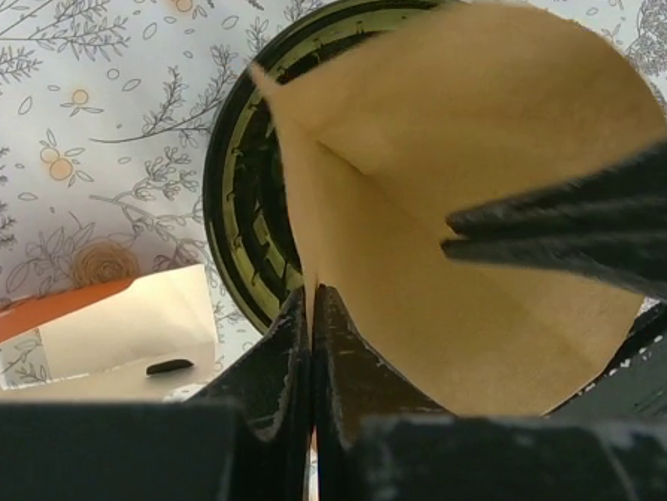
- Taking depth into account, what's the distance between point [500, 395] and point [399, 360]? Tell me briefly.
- The distance from point [500, 395] to point [399, 360] is 2.8 cm.
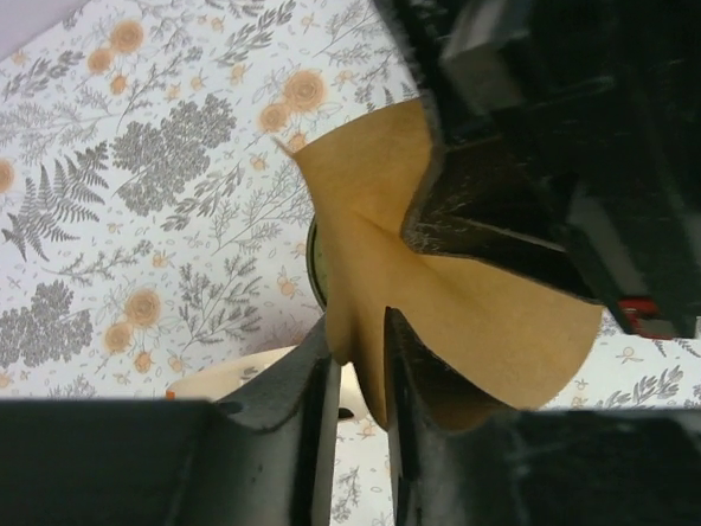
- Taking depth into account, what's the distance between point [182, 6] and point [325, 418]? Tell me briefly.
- The distance from point [182, 6] to point [325, 418] is 55.9 cm.
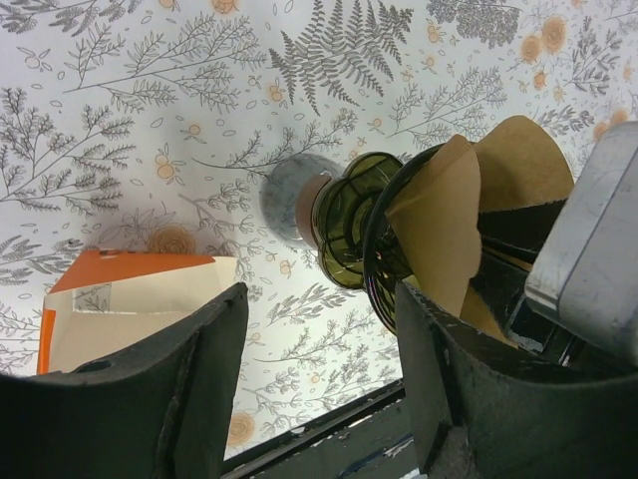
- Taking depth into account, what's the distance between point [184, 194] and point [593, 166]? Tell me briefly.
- The distance from point [184, 194] to point [593, 166] is 31.3 cm.
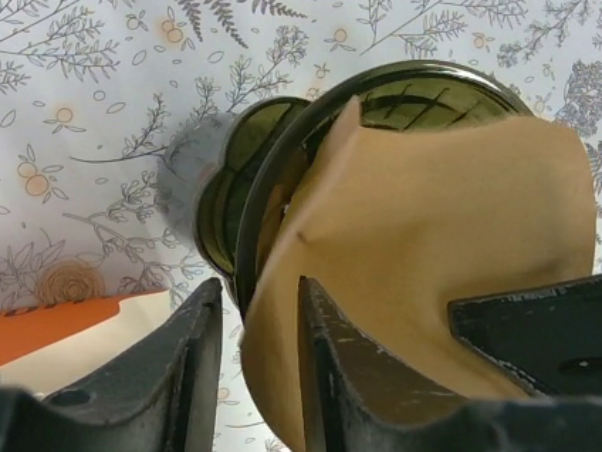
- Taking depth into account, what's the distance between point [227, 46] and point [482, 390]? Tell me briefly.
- The distance from point [227, 46] to point [482, 390] is 24.6 cm.
